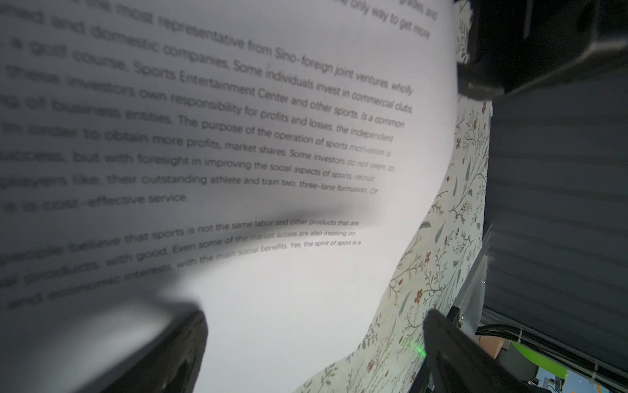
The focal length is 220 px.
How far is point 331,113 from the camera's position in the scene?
0.304ft

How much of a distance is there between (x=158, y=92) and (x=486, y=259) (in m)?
0.641

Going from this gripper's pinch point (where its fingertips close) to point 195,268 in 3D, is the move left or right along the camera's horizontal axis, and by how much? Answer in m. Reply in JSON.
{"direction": "left", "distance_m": 0.049}

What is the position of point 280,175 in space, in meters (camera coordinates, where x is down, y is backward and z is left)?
(-0.009, -0.102, 0.016)

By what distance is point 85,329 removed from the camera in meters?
0.072

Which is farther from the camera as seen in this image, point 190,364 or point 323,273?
point 323,273

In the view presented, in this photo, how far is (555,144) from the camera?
354 mm

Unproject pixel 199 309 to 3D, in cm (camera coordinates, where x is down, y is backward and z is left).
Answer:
(4.6, -9.5, 5.0)

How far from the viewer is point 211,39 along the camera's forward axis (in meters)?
0.070

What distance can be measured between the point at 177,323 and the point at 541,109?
0.518 metres

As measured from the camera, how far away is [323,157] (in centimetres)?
10.3

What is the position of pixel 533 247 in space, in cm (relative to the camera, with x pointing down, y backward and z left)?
(9.7, -45.1, -45.0)

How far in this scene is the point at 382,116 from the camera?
0.331 ft

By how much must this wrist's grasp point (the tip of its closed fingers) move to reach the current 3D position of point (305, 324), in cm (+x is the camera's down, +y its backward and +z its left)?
(2.4, -4.4, 0.5)

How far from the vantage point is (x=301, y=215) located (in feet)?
0.379

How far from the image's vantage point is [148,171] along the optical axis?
0.075 m

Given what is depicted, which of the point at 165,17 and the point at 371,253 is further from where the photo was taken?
the point at 371,253

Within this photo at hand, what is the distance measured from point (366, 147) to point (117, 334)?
0.119 meters

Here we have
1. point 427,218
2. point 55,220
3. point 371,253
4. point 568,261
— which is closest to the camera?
point 55,220

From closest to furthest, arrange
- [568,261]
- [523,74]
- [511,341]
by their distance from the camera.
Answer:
[523,74]
[568,261]
[511,341]

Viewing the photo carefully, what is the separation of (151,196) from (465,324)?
61.5cm

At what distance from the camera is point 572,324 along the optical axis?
0.473m

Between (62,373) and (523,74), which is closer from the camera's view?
(62,373)

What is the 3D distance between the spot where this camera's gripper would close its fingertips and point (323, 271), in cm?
4.2

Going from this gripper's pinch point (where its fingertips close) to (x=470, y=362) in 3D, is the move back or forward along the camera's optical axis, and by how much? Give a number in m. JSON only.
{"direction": "back", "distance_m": 0.027}

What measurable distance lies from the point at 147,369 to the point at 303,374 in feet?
0.371
